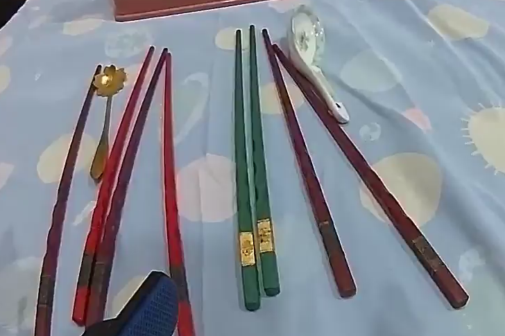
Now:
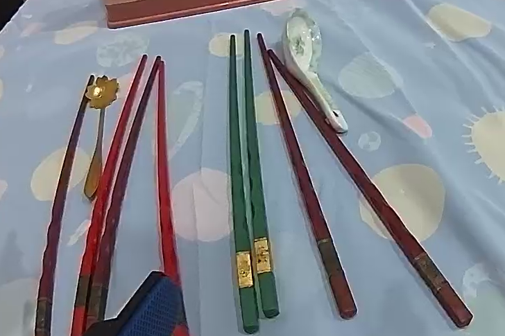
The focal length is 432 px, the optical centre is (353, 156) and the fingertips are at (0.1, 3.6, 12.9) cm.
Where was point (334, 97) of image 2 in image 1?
[336, 90]
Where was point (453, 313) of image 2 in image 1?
[449, 294]
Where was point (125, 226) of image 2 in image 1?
[130, 207]
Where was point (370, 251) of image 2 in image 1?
[370, 234]
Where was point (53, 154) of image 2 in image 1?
[59, 138]
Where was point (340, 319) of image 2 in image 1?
[339, 297]
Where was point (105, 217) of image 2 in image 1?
[110, 199]
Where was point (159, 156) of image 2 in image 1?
[165, 142]
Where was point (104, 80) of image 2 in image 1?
[111, 69]
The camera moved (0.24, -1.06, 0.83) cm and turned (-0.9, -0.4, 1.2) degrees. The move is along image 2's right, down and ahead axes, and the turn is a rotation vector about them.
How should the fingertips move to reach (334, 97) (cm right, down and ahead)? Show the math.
In image 1: (336, 90)
Lens distortion: small
Corrected for the turn = (336, 90) rotated by (0.9, 0.4, -1.2) degrees = (338, 83)
Shift in y = 83 - 97 = -14 px
Pixels from centre = 83 - 156 = -73 px
Depth = (focal length * move down - pixels from centre * move ahead) / shift = (432 * (-1.06) - (-73) * 0.83) / (-14) = (-457.92 - (-60.59)) / (-14) = -397.33 / (-14) = 28.4 cm
Right of the camera = (x - centre x) * depth / focal length = (334 - 353) * 28.4 / 432 = -1.2 cm
Down from the camera = (y - centre y) * depth / focal length = (97 - 156) * 28.4 / 432 = -3.9 cm
Offset = (right, down, depth) - fingertips = (-1.2, -3.9, 28.4) - (0.1, 3.6, 12.9) = (-1.3, -7.5, 15.5) cm
Would closing now pinch that exact spot? no
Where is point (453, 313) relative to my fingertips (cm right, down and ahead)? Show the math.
In image 1: (449, 294)
Lens distortion: too large to triangulate
Depth: about 17.7 cm
Right of the camera: about 4.4 cm
Down from the camera: about 6.9 cm
Offset = (right, down, depth) - fingertips = (4.4, 6.9, 17.7) - (0.1, 3.6, 12.9) = (4.3, 3.3, 4.8) cm
Would closing now pinch that exact spot? no
